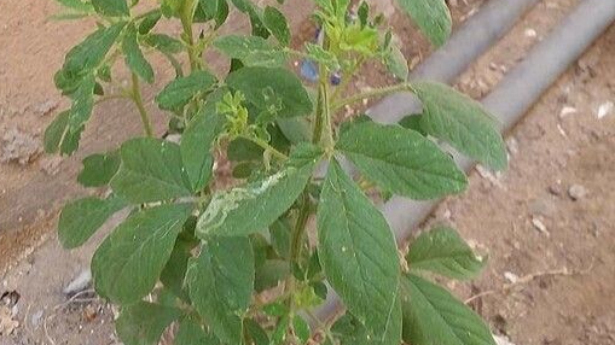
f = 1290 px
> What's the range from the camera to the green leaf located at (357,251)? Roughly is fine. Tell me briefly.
517 millimeters from the camera.
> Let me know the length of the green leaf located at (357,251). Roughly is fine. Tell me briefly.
Approximately 72 millimeters.
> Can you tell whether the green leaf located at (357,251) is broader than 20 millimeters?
Yes
